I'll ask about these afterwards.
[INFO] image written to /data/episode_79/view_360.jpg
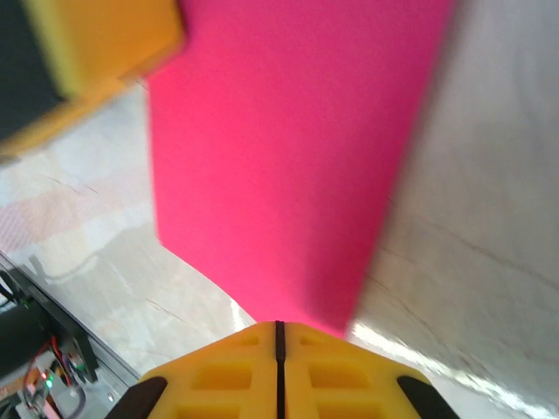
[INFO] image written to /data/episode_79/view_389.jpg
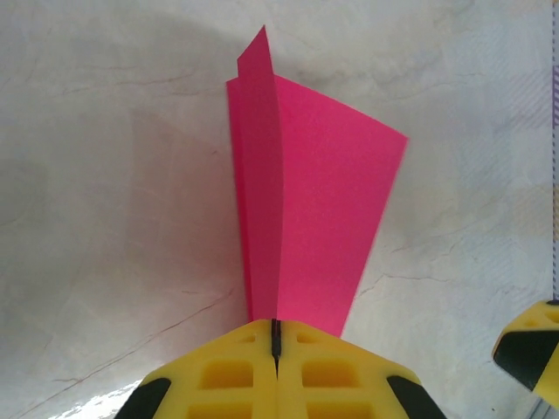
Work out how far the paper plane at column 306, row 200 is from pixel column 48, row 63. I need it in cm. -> It comes to 10.5 cm.
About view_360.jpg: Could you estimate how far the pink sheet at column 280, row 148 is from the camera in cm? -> Roughly 9.4 cm from the viewpoint.
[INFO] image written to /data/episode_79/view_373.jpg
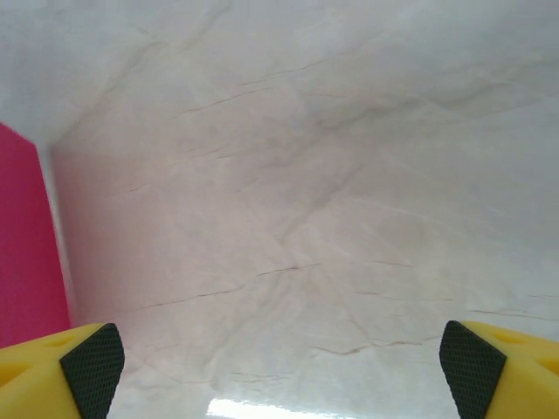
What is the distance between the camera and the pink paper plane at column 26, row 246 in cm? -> Roughly 21.5 cm.
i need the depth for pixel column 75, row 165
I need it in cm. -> I'd estimate 25.9 cm.
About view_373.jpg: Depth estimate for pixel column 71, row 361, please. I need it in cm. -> Roughly 7.3 cm from the viewpoint.
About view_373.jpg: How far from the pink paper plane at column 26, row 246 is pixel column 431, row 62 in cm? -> My estimate is 26.3 cm.
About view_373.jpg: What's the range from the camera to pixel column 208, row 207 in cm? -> Pixel column 208, row 207 sits about 21.8 cm away.
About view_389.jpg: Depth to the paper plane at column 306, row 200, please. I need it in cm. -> Around 15.5 cm.
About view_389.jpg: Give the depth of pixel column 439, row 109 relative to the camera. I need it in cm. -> Estimated at 25.6 cm.
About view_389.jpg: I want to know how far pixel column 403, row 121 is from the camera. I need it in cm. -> The depth is 22.5 cm.
